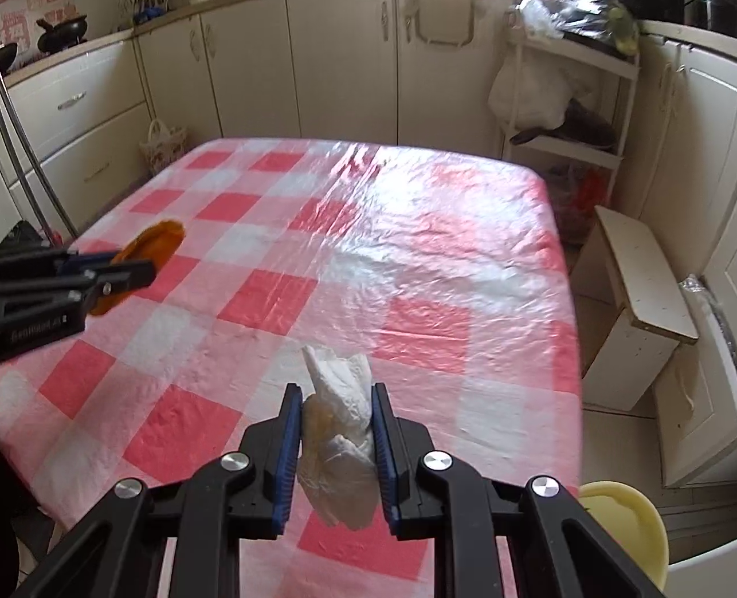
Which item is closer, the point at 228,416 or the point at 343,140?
the point at 228,416

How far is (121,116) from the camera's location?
3.453 feet

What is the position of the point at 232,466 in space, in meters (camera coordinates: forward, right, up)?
(0.069, -0.030, -0.038)

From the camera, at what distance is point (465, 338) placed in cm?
21.0

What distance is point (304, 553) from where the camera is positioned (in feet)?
0.396

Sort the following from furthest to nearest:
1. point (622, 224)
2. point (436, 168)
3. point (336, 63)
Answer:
point (336, 63)
point (622, 224)
point (436, 168)

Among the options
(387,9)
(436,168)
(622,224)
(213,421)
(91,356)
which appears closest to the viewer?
(213,421)

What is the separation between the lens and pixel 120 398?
0.172m

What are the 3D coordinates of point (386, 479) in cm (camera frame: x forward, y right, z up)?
(7.4, 0.5, -4.1)

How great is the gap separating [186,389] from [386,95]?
1133 millimetres

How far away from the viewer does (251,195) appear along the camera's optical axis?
348 millimetres

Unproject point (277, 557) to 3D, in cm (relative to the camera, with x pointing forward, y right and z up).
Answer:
(11.8, -3.7, -11.1)

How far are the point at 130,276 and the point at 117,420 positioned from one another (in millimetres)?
86

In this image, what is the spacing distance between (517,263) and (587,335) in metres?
0.636

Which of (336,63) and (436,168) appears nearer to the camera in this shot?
(436,168)

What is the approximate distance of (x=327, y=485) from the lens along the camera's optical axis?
3.82 inches

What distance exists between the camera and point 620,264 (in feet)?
1.743

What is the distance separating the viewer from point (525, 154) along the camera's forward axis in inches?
38.60

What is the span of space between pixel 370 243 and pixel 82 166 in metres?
1.357

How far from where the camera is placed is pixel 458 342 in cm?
20.9

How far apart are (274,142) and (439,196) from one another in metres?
0.267

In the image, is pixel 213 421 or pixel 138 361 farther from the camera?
pixel 138 361

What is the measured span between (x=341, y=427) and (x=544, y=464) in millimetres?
117
